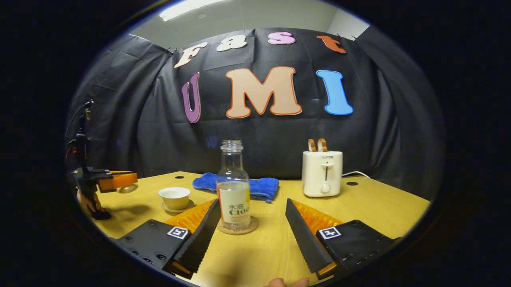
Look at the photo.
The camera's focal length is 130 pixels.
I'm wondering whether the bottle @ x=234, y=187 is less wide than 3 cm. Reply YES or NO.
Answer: NO
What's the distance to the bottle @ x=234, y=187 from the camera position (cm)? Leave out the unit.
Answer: 20.3
